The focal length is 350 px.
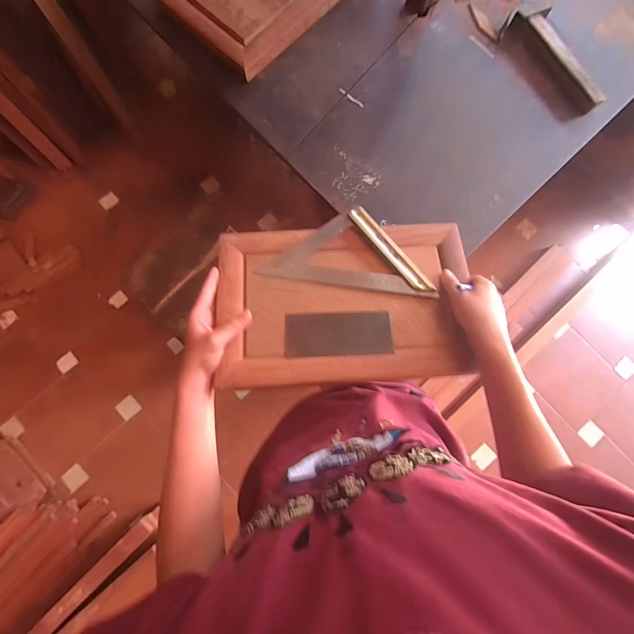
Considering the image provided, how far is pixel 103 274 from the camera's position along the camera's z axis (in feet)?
4.765

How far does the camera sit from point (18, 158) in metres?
1.414

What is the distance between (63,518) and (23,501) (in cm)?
14.6

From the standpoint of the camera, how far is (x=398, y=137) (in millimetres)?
692

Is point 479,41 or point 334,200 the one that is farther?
point 479,41

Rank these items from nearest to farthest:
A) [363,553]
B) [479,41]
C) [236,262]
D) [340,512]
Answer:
1. [363,553]
2. [340,512]
3. [236,262]
4. [479,41]

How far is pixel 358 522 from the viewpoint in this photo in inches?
8.83

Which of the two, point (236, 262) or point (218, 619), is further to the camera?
point (236, 262)

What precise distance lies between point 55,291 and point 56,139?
62.1cm

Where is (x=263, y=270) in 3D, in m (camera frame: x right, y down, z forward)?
(-0.079, -0.068, 0.520)

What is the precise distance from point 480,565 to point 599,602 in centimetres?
4.7

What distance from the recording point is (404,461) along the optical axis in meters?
0.270

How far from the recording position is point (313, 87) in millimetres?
692

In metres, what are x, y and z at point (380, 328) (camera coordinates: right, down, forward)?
(0.089, 0.017, 0.494)

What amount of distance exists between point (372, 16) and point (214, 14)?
0.314 meters

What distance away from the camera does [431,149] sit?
694 millimetres

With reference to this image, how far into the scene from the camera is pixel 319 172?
0.644 metres

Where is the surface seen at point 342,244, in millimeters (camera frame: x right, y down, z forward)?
(39, -109, 532)

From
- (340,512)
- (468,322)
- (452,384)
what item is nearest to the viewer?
(340,512)

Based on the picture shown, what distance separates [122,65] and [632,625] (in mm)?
2059

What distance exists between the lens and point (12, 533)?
118.7cm

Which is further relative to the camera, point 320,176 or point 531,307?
point 531,307

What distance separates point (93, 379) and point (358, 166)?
1.328 metres
